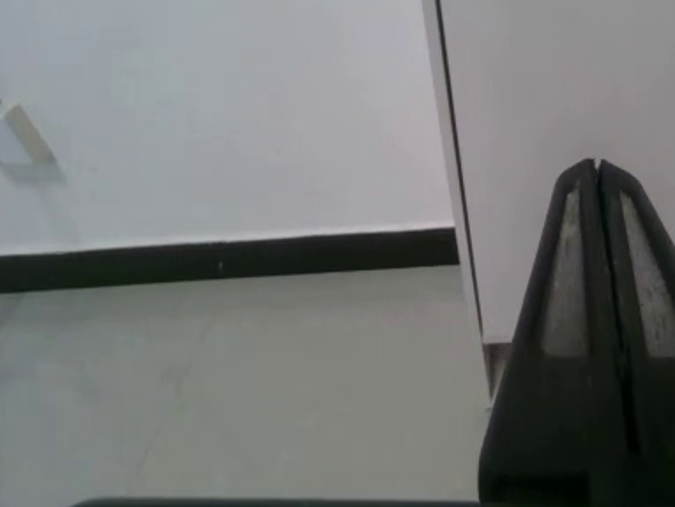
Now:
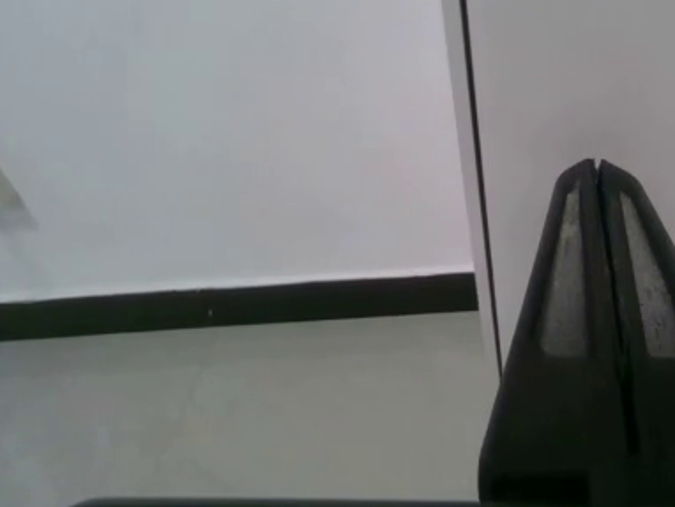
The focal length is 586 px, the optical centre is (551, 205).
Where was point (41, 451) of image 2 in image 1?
[73, 383]
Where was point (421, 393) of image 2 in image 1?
[412, 332]
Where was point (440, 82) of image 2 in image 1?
[426, 48]
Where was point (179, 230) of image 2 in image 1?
[193, 186]
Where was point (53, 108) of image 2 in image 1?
[85, 73]
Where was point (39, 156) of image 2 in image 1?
[71, 117]
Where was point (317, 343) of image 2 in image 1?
[318, 292]
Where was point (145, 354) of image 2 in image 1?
[162, 302]
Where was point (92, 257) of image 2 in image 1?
[115, 212]
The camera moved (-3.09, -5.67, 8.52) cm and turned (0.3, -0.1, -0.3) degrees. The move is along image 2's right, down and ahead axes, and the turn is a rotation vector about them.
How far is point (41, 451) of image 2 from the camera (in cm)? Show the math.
In image 1: (73, 383)
Lens distortion: small
With the camera's turn undone = (73, 383) rotated by (-0.3, 0.1, 0.3) degrees = (73, 384)
Shift in y = 384 - 451 = -67 px
Pixels from centre = 384 - 205 = 179 px
Depth = (focal length * move down - pixels from centre * move ahead) / shift = (586 * (-5.67) - 179 * 8.52) / (-67) = (-3322.62 - 1525.08) / (-67) = -4847.7 / (-67) = 72.4 cm
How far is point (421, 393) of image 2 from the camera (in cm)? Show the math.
In image 1: (412, 332)
Lens distortion: small
With the camera's turn undone = (412, 332) rotated by (-0.3, 0.1, 0.3) degrees = (412, 334)
Shift in y = 334 - 393 = -59 px
Pixels from centre = 334 - 205 = 129 px
Depth = (focal length * move down - pixels from centre * move ahead) / shift = (586 * (-5.67) - 129 * 8.52) / (-59) = (-3322.62 - 1099.08) / (-59) = -4421.7 / (-59) = 74.9 cm
